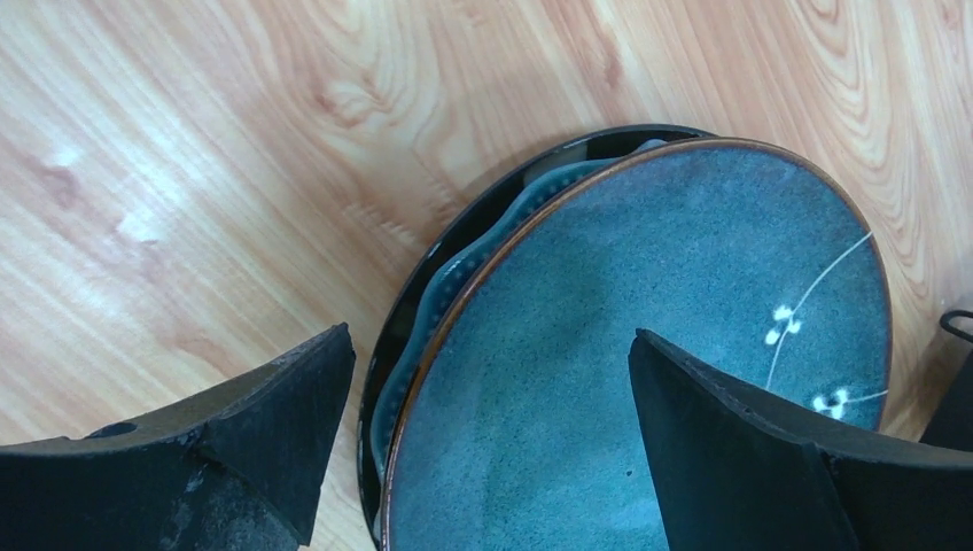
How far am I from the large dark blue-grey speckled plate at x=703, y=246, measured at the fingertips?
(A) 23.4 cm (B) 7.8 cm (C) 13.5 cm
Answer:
B
